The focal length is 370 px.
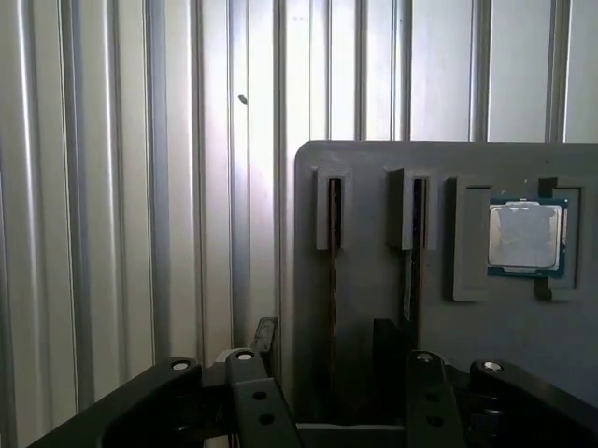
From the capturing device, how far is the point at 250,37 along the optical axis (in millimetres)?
177

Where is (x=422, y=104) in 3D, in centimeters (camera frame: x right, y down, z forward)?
(6.0, -6.1, 18.1)

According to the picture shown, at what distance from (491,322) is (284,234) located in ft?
0.36

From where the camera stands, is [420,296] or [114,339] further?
[114,339]

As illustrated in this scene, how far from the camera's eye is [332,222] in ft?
0.51

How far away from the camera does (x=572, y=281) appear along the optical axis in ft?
0.57

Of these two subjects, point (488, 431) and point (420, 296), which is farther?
point (420, 296)

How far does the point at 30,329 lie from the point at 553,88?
28.9 cm

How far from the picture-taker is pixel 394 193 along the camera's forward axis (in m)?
0.17

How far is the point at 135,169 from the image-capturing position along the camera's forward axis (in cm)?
18.0

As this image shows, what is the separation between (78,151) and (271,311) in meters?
0.12

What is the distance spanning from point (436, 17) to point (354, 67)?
0.05 meters

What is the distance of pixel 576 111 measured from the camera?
0.18m

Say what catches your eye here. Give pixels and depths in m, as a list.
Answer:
- ram (334, 272): 0.169 m
- ribbed metal table (111, 188): 0.181 m
- grey holder (375, 188): 0.174 m
- processor chip (526, 234): 0.170 m

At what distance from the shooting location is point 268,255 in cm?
18.5

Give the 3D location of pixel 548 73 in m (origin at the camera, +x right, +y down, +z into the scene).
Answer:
(0.123, -0.077, 0.181)

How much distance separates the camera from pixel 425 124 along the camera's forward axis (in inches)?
7.14

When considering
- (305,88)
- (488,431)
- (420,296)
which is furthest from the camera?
(305,88)
